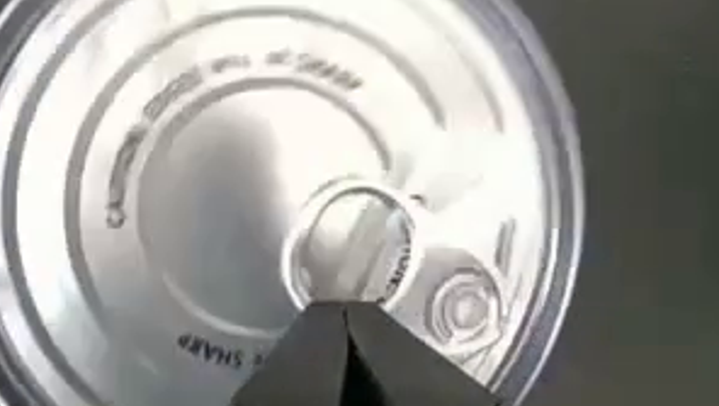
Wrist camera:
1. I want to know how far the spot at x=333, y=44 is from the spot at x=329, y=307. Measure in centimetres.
4.5 centimetres.
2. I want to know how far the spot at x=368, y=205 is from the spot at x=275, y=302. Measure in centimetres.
2.1 centimetres.
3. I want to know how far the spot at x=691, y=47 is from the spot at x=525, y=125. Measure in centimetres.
3.9 centimetres.
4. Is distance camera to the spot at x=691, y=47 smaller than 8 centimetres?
Nope.
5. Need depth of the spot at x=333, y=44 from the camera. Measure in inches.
5.0 inches.
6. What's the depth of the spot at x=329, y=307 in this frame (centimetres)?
10.4 centimetres.
